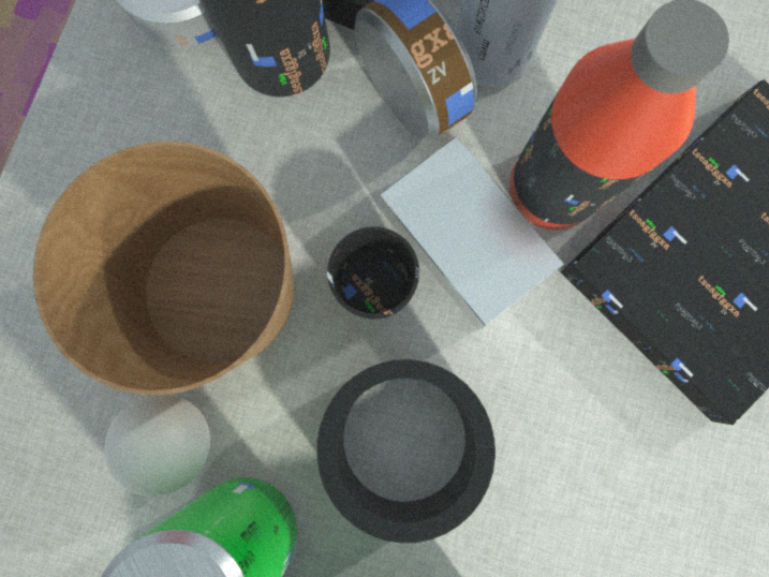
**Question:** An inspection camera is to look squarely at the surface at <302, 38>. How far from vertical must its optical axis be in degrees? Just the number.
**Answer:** 90

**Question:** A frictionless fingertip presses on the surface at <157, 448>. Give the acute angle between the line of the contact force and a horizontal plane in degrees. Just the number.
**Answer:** 68

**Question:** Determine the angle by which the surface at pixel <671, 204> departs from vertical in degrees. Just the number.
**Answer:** 90

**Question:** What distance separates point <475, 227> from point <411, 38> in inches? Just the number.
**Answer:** 4.4

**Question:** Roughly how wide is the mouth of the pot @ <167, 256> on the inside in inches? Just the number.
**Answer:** 4.7

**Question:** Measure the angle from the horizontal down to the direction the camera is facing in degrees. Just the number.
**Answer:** 82

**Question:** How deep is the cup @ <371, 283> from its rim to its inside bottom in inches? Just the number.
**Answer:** 1.4

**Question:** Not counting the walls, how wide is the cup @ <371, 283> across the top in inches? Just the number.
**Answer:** 1.9

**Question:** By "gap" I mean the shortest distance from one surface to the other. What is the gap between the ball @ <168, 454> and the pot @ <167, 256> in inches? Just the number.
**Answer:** 0.6

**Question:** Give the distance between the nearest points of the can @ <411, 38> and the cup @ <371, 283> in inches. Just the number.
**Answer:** 2.5

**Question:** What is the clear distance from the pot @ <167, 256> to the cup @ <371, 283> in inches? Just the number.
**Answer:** 0.8

